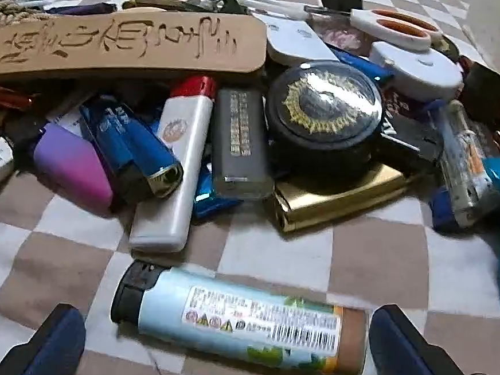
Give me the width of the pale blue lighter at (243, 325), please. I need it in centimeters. Around 2.3 centimeters across.
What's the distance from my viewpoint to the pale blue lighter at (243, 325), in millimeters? I'd say 100 millimeters.
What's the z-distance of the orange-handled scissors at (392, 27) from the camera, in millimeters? Roughly 192 millimeters from the viewpoint.
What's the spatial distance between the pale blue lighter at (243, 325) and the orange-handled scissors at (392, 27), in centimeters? It comes to 20.6 centimeters.
